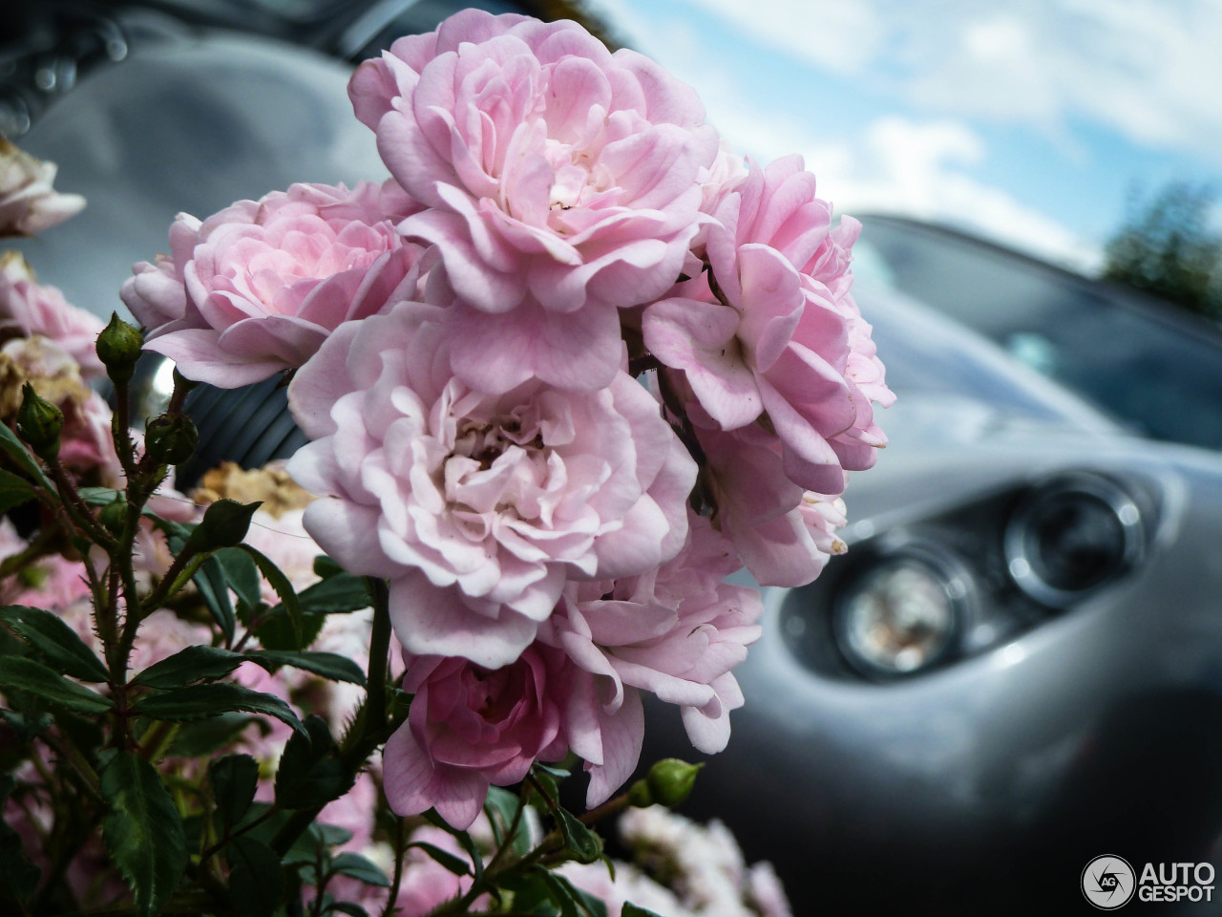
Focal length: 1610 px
- Depth reading at the green leaf seen at <214, 704>?
- approximately 24.0 centimetres
- Is the pink rose seen at <478, 483> or is the thorny stem seen at <365, 720> the farther one from the camera?
- the thorny stem
- how far apart the pink rose seen at <478, 483> and the green rose bud seen at <39, 423>
- approximately 7.1 centimetres
- Report the depth value at the rose cluster seen at <544, 389>.
- approximately 21.9 centimetres
